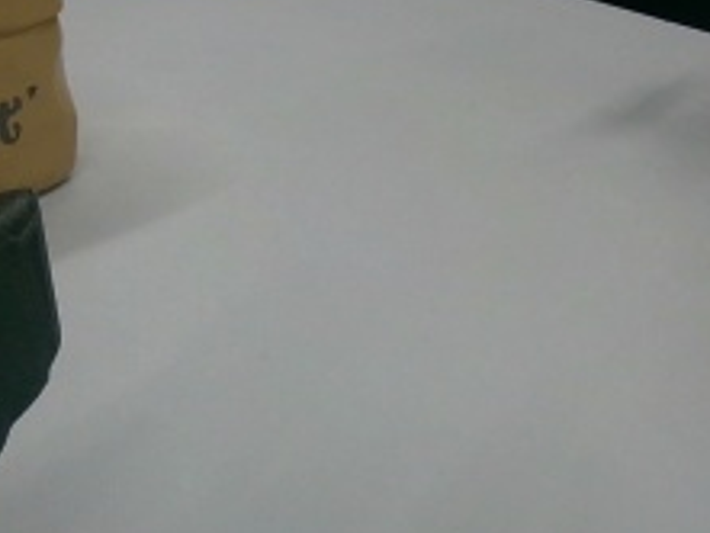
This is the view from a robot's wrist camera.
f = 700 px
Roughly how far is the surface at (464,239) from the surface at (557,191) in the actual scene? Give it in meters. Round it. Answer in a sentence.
Taking depth into account, the surface at (464,239) and the surface at (557,191) are 0.06m apart.
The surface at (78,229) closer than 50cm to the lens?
yes
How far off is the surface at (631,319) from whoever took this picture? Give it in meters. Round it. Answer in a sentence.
The range from the camera to the surface at (631,319) is 0.22m.
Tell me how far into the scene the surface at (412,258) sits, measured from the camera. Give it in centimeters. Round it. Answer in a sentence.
The depth of the surface at (412,258) is 23cm.
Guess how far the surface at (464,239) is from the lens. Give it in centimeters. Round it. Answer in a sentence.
In camera coordinates, the surface at (464,239) has a depth of 25cm.
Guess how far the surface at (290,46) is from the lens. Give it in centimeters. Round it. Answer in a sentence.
The camera sees the surface at (290,46) at a depth of 39cm.
